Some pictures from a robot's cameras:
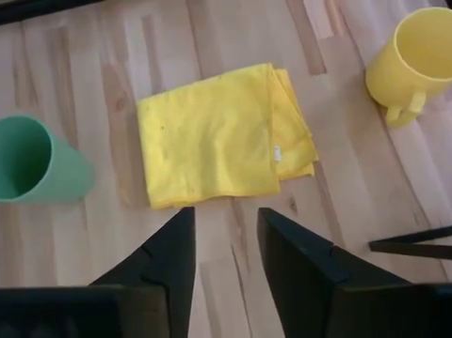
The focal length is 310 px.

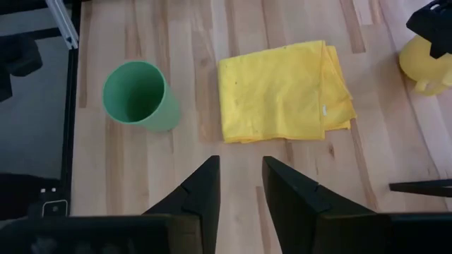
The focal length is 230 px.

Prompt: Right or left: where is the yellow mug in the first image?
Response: right

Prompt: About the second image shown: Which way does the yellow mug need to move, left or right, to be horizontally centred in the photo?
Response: left

